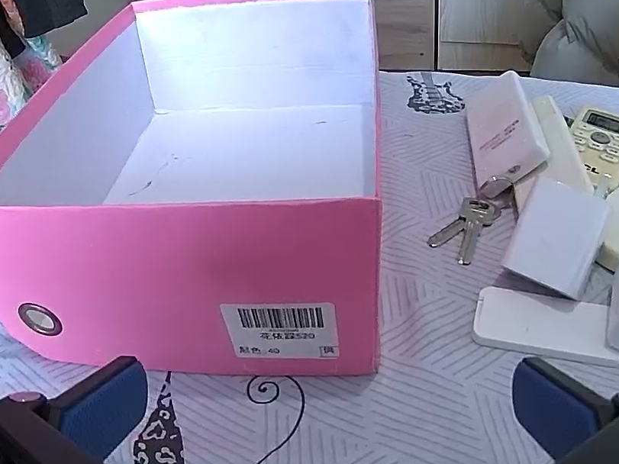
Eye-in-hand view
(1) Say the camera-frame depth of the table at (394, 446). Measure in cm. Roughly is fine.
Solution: I'd say 24 centimeters.
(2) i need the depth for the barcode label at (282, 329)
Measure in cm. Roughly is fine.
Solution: About 25 centimeters.
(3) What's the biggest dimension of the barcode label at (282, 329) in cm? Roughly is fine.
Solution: Around 5 centimeters, longest side.
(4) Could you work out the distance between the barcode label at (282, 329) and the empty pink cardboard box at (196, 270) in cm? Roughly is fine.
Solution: That's roughly 5 centimeters.
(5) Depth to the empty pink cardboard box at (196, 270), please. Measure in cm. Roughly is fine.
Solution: Around 23 centimeters.
